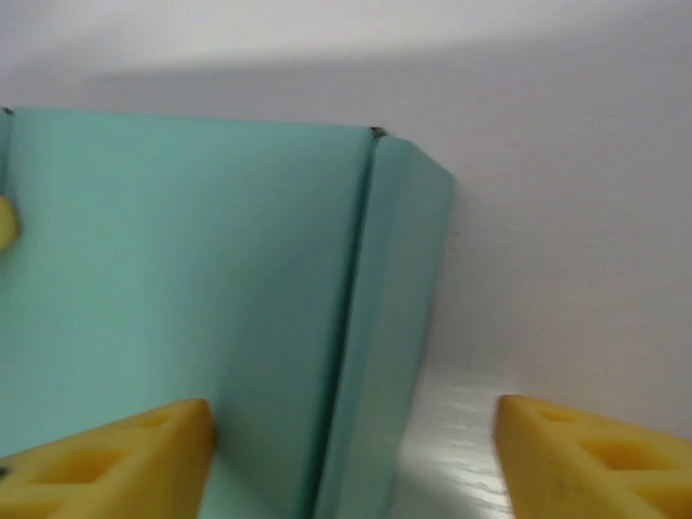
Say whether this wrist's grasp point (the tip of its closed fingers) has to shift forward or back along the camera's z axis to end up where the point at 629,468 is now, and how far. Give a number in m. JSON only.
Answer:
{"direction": "back", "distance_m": 0.022}

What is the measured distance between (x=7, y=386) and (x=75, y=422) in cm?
3.4

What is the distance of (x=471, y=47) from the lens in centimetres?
10.8

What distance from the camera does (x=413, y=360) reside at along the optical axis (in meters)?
0.108

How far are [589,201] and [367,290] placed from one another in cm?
5.6

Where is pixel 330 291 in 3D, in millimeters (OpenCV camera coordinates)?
(-4, 6, 82)

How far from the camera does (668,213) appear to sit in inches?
3.46

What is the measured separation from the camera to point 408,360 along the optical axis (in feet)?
0.342

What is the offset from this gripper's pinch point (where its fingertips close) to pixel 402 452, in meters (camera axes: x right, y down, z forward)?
(0.014, 0.017, 0.021)

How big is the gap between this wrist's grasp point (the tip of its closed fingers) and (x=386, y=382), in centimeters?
1.1

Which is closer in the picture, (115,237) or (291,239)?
(291,239)

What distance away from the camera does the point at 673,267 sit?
87 millimetres

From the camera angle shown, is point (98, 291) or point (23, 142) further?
point (23, 142)

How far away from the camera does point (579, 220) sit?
0.314 ft

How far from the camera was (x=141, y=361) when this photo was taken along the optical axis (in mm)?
105

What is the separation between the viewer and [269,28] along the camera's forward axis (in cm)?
13.9

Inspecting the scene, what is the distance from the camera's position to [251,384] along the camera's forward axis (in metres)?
0.091

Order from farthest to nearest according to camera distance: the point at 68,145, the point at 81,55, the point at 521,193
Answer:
the point at 81,55, the point at 68,145, the point at 521,193

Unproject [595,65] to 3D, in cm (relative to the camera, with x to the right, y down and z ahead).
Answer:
(5.6, -4.4, 9.5)

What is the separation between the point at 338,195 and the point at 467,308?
49 mm

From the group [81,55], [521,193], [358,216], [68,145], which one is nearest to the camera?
[358,216]

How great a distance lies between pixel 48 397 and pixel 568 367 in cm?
13.9

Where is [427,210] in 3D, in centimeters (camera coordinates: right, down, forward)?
(1.7, -1.1, 9.3)

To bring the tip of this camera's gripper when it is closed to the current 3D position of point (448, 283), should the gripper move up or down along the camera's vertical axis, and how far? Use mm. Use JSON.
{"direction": "up", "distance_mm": 29}

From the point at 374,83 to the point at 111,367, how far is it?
105 mm

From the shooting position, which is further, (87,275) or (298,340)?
(87,275)

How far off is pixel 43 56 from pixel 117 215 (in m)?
0.153
